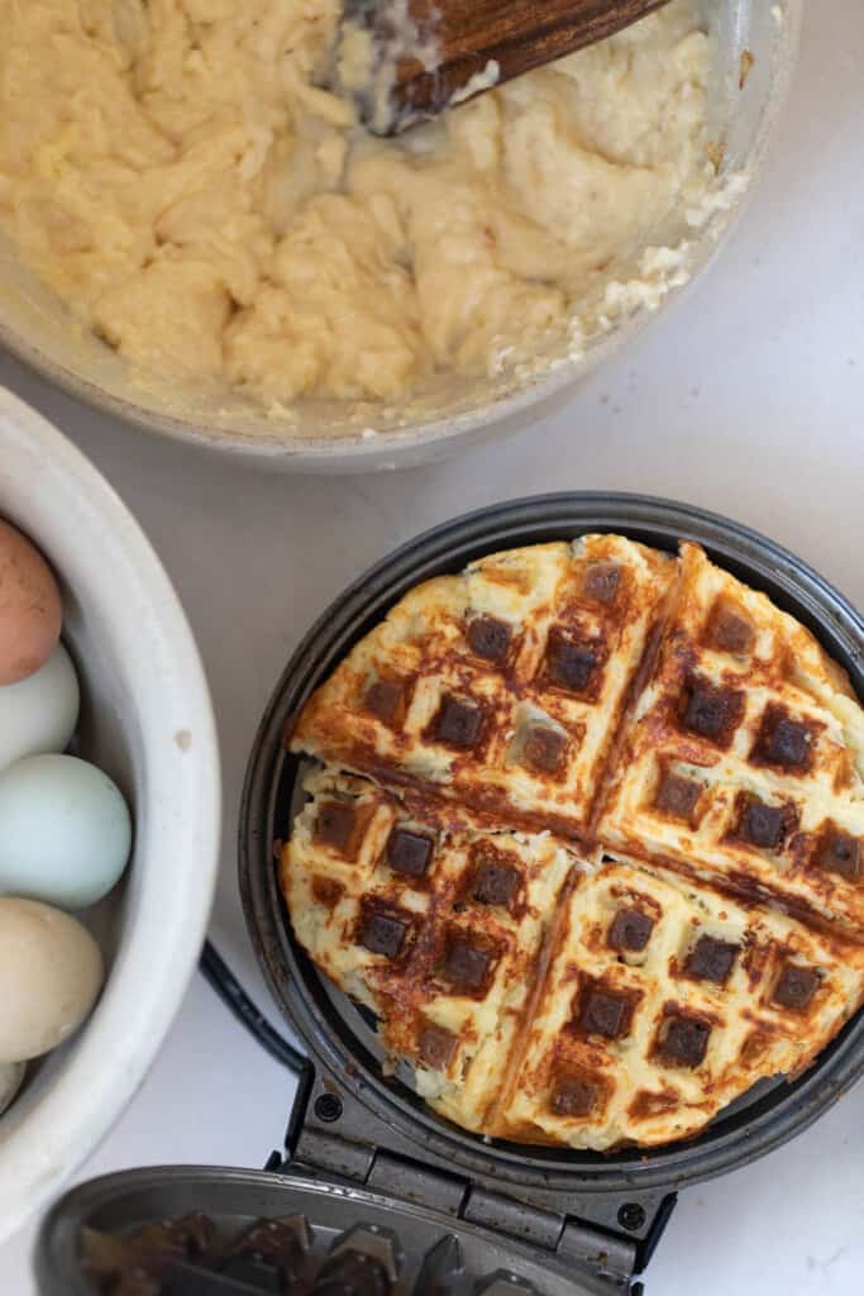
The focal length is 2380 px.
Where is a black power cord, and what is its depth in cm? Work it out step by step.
Pixel: (248, 1011)
Edge pixels: (201, 952), (301, 1075)
Apparent span = √((301 − 201)² + (1075 − 952)²) = 159 px
Physical span ≈ 4.8 cm
Distance from the camera = focal length × physical span ÷ apparent span = 2380 × 4.8 ÷ 159 = 71.8 cm
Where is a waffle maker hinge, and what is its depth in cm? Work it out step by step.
Pixel: (481, 1204)
Edge pixels: (290, 1127), (652, 1251)
Apparent span = √((652 − 290)² + (1251 − 1127)²) = 383 px
Physical span ≈ 10.6 cm
Distance from the camera = focal length × physical span ÷ apparent span = 2380 × 10.6 ÷ 383 = 65.9 cm
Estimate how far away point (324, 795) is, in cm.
67.0
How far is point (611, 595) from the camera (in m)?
0.666
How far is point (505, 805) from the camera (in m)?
0.668
